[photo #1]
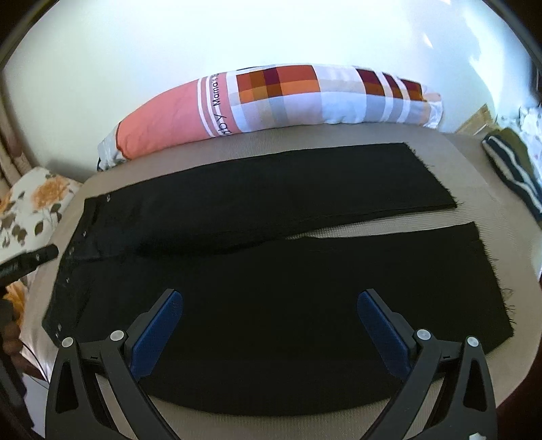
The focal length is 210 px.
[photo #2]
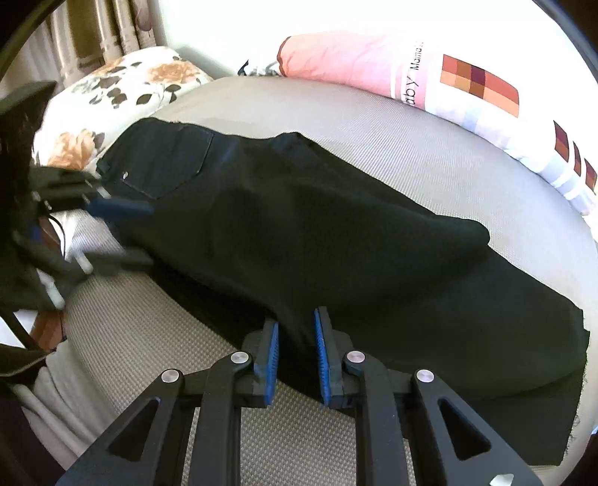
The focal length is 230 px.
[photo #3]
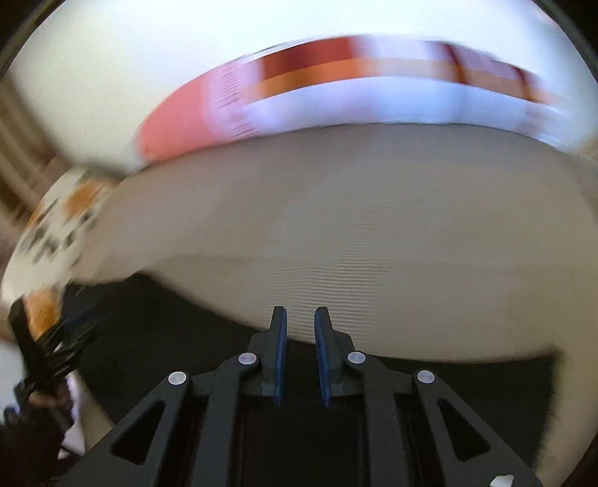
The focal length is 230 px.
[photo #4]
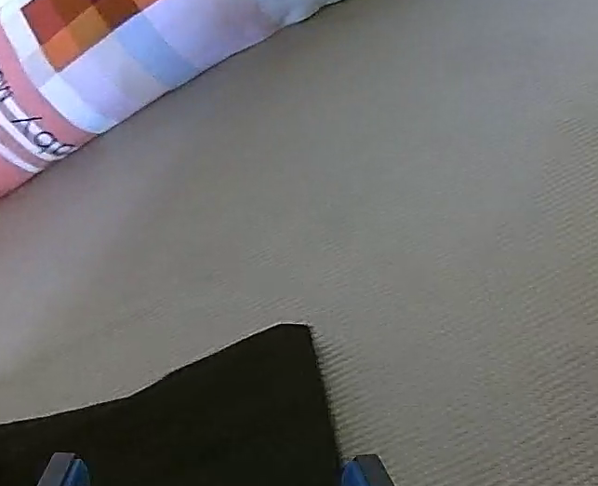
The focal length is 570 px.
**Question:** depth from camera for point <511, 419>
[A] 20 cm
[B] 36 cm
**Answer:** A

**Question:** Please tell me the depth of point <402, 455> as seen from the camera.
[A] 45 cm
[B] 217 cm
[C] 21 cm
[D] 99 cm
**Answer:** C

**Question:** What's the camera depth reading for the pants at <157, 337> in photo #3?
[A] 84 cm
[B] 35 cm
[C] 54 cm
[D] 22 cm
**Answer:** D

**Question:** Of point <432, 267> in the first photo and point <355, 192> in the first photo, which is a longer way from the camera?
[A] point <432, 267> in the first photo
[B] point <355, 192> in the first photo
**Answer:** B

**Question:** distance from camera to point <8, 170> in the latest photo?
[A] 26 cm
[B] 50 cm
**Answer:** B

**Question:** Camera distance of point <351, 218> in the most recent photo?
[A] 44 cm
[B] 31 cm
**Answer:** B

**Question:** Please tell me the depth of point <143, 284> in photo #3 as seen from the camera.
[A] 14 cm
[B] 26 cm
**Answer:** B

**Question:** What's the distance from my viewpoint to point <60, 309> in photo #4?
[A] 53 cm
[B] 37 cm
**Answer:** B

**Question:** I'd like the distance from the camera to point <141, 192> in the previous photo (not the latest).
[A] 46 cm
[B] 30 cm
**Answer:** A

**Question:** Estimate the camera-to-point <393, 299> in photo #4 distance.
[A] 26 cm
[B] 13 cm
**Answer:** A

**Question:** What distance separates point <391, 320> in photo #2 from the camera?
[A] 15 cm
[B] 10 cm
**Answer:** A

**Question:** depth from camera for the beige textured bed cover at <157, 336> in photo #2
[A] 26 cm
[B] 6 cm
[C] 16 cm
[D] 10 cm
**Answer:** C

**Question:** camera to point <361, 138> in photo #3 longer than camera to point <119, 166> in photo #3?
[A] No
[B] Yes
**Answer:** A

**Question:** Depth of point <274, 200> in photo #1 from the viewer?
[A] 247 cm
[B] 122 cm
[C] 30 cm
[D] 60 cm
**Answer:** C

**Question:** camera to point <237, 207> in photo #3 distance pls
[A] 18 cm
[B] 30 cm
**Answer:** B

